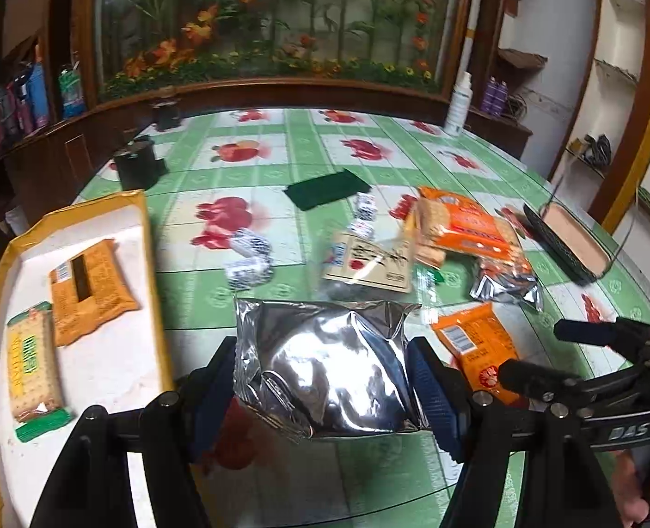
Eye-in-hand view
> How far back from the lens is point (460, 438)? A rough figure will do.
0.06 m.
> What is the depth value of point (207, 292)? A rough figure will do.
0.21 m.
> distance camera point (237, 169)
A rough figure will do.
0.36 m.
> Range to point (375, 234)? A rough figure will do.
0.28 m.
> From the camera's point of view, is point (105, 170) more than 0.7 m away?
No.
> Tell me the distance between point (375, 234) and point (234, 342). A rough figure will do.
0.20 m.
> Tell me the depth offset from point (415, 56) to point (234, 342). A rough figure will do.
-1.02 m.
